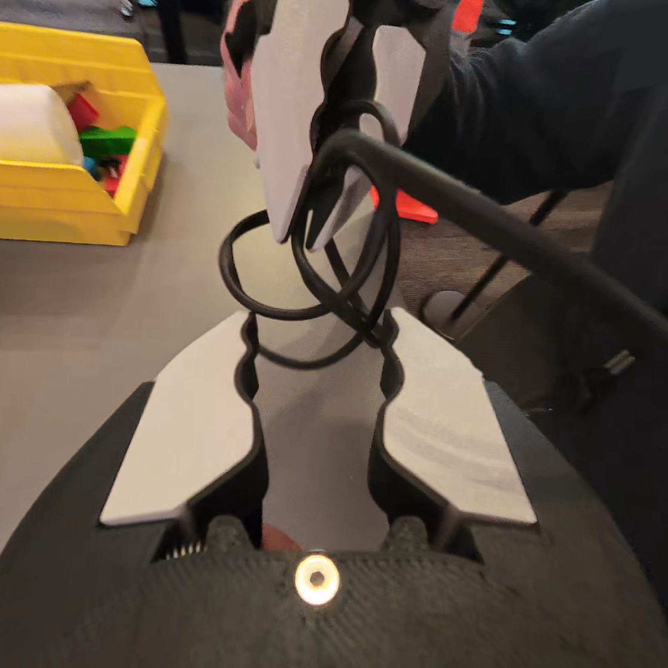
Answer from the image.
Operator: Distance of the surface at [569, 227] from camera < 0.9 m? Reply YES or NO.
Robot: NO
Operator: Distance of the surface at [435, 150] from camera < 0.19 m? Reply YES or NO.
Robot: NO
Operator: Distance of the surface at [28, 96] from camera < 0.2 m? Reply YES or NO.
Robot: NO
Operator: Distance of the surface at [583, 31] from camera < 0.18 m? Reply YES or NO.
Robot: NO
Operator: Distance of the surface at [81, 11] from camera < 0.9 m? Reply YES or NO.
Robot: NO
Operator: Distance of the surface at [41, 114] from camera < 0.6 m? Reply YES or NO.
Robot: YES
